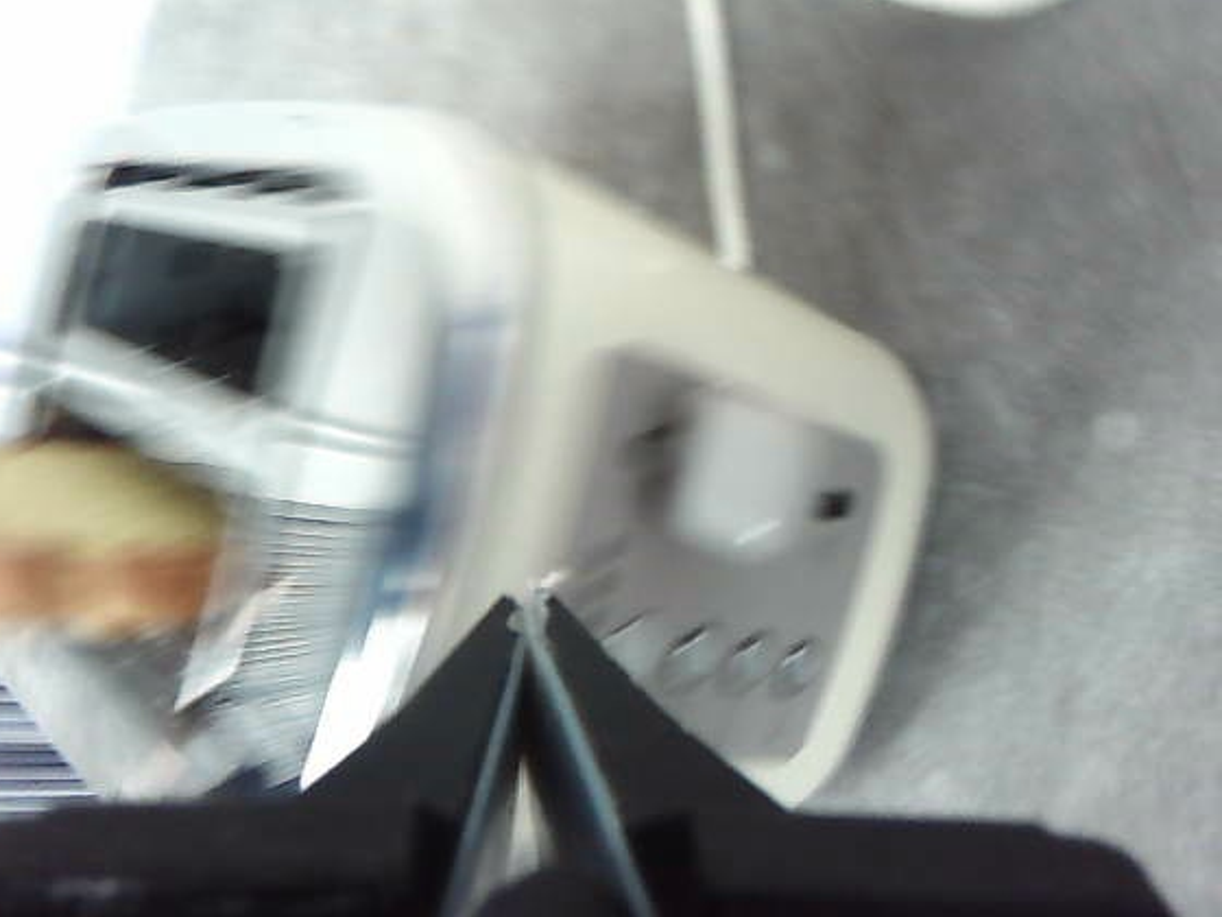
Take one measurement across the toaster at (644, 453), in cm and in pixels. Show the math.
Physical span ≈ 20.3 cm
Edges: (138, 449), (930, 456)
Span in pixels = √((930 − 138)² + (456 − 449)²) = 792 px
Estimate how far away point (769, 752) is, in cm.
24.2
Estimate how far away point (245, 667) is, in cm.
19.4
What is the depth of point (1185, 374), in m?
0.25
